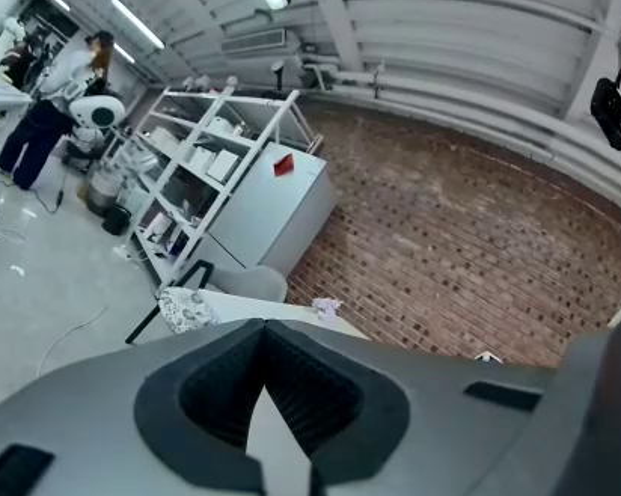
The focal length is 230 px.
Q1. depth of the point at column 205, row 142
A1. 2.08m

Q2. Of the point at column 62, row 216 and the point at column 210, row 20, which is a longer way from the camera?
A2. the point at column 210, row 20

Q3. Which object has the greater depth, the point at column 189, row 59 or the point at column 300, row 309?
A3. the point at column 189, row 59

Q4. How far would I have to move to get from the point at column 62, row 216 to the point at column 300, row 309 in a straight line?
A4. 2.12m

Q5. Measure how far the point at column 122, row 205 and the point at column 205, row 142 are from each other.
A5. 1.16m

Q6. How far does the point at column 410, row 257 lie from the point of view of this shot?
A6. 1.69m

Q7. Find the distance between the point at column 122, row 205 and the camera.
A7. 1.88m

